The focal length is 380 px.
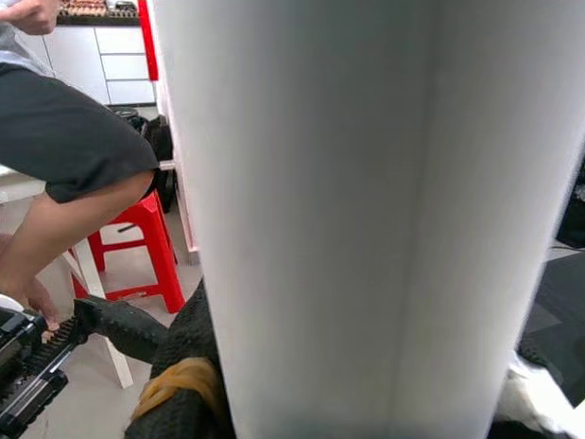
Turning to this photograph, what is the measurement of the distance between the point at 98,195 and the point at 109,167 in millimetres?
51

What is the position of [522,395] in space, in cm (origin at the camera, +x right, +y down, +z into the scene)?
(4.1, 3.1, 6.7)

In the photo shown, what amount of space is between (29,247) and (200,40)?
0.753 metres

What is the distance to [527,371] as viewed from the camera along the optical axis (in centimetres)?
6.9

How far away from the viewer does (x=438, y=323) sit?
54mm

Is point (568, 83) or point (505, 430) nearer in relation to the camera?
point (568, 83)

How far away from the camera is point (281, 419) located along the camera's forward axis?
0.210 ft

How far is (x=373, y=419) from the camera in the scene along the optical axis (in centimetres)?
6.1

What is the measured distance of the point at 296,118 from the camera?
48mm

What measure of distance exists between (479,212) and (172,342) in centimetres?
5.9

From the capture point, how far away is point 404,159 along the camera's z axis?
0.154 feet

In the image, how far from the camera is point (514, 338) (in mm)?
62

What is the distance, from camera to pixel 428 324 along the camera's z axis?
54 mm

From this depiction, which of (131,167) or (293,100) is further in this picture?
(131,167)

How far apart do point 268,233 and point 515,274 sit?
36 mm

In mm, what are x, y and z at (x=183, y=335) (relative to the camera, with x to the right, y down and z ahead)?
(-21, 22, 74)

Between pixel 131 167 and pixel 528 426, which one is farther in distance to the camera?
pixel 131 167

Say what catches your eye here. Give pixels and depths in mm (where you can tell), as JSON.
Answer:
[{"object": "leg", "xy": [351, 212], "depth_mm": 50}, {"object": "person", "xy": [68, 157], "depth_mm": 637}, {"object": "red stool", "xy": [148, 247]}]
